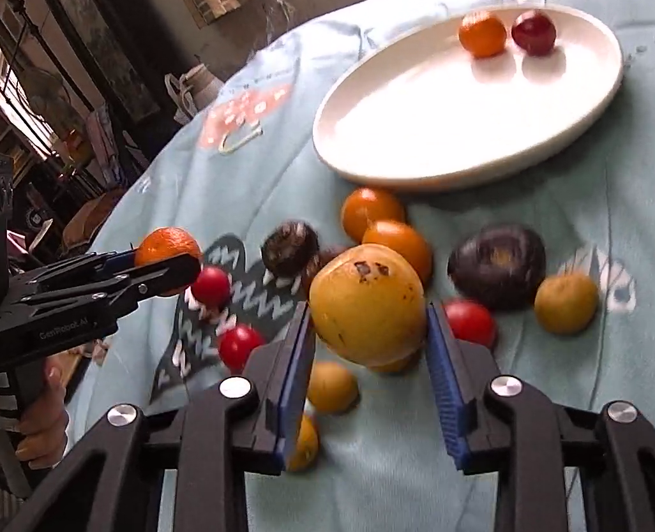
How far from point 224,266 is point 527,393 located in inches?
11.09

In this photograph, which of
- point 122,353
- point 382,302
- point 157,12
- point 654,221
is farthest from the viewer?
point 157,12

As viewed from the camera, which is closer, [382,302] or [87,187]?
[382,302]

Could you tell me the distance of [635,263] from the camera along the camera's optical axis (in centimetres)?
13.8

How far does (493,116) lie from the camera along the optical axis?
0.25 metres

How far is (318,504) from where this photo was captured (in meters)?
0.16

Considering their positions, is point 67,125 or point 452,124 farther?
point 67,125

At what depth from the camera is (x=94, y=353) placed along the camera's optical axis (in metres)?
0.35

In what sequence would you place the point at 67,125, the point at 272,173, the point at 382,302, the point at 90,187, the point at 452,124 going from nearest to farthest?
the point at 382,302 → the point at 452,124 → the point at 272,173 → the point at 67,125 → the point at 90,187

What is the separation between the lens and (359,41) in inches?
18.11

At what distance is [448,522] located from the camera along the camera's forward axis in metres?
0.13

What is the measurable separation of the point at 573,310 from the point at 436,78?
26.4 cm

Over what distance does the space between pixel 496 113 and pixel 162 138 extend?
1.86m

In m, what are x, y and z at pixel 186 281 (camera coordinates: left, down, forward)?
(0.084, 0.011, 0.225)

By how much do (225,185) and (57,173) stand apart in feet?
12.05

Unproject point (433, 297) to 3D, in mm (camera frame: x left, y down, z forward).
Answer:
(-54, 17, 199)

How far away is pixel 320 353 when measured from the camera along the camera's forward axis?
0.720ft

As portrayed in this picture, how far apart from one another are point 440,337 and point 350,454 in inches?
4.13

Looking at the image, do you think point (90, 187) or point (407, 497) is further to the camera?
point (90, 187)

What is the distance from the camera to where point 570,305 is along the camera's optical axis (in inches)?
5.42

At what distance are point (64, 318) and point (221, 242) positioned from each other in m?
0.20

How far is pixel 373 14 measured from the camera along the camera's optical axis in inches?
21.31

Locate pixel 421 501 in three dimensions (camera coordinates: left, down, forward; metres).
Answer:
(-0.035, 0.099, 0.139)
